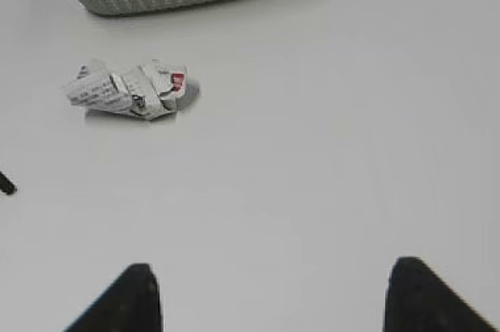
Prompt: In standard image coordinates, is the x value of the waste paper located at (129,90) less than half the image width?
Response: Yes.

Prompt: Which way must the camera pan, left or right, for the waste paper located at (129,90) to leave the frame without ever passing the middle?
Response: Right.

